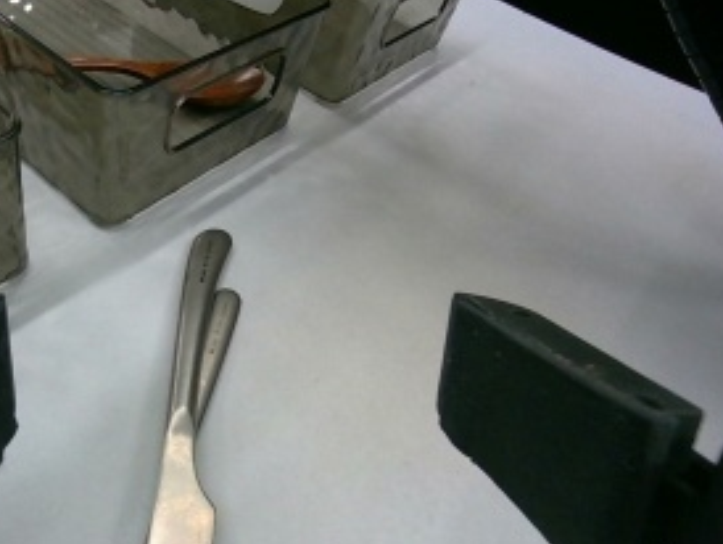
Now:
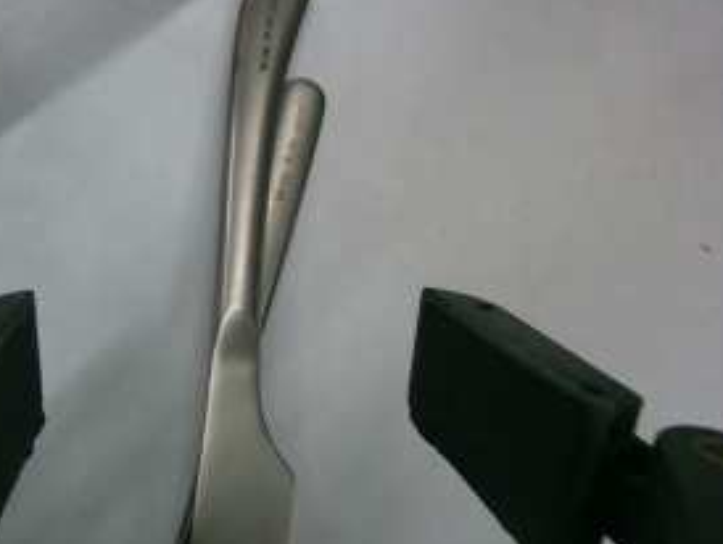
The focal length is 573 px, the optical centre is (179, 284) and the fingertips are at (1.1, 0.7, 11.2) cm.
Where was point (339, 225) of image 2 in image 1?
[250, 371]
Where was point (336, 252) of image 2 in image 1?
[248, 386]
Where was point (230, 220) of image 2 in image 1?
[180, 360]
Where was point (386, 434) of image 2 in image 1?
[284, 501]
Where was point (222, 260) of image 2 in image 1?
[174, 383]
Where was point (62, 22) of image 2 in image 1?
[86, 254]
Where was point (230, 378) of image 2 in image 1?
[176, 448]
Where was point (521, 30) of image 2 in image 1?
[362, 267]
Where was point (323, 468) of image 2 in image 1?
[240, 521]
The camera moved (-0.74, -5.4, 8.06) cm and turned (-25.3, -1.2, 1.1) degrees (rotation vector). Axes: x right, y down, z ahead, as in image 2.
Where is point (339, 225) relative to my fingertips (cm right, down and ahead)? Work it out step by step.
Same point in image 1: (250, 371)
Lens distortion: small
Without the rotation = (250, 371) rotated by (25.3, 1.2, -1.1) degrees = (264, 111)
Disparity in y = 111 − 225 = -114 px
Pixels from centre = 111 − 284 = -173 px
Depth = (focal length × move down − pixels from centre × move ahead) / disparity = (573 × (-5.4) − (-173) × 8.06) / (-114) = (-3094.2 − (-1394.38)) / (-114) = -1699.82 / (-114) = 14.9 cm
Right of the camera = (x − centre x) × depth / focal length = (339 − 179) × 14.9 / 573 = 4.2 cm
Down from the camera = (y − centre y) × depth / focal length = (225 − 284) × 14.9 / 573 = -1.5 cm
Offset = (right, down, depth) − fingertips = (4.2, -1.5, 14.9) − (1.1, 0.7, 11.2) = (3.1, -2.2, 3.7) cm
Would closing now pinch that exact spot? no
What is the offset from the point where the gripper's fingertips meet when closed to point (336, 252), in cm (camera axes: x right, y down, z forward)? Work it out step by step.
Same point in image 1: (248, 386)
Lens distortion: small
Without the rotation = (248, 386) rotated by (25.3, 1.2, -1.1) degrees = (261, 127)
Disparity in y = 127 − 252 = -125 px
Pixels from centre = 127 − 284 = -157 px
Depth = (focal length × move down − pixels from centre × move ahead) / disparity = (573 × (-5.4) − (-157) × 8.06) / (-125) = (-3094.2 − (-1265.42)) / (-125) = -1828.78 / (-125) = 14.6 cm
Right of the camera = (x − centre x) × depth / focal length = (336 − 179) × 14.6 / 573 = 4.0 cm
Down from the camera = (y − centre y) × depth / focal length = (252 − 284) × 14.6 / 573 = -0.8 cm
Offset = (right, down, depth) − fingertips = (4.0, -0.8, 14.6) − (1.1, 0.7, 11.2) = (2.9, -1.5, 3.4) cm
Would closing now pinch that exact spot? no
